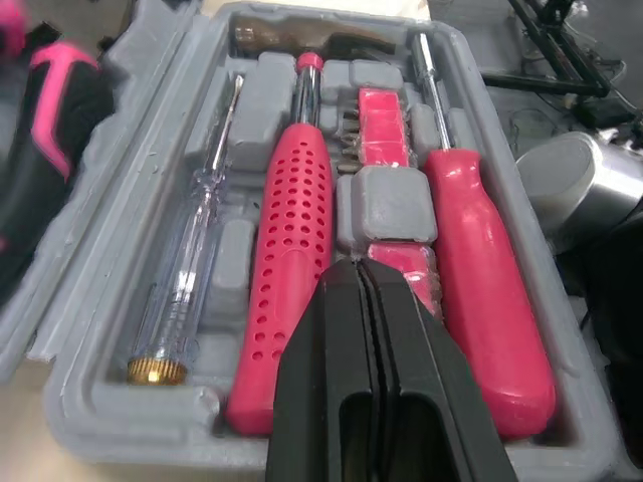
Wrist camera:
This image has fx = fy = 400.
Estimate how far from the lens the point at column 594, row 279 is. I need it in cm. About 25.8 centimetres from the camera.
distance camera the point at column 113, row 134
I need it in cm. Somewhere near 12.8 centimetres.
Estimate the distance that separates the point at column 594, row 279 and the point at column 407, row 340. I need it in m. Roughly 0.255 metres.
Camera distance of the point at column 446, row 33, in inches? It's about 7.5 inches away.
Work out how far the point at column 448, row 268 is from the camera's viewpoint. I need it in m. 0.108 metres from the camera.
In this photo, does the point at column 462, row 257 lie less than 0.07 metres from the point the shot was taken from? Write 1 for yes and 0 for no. 0
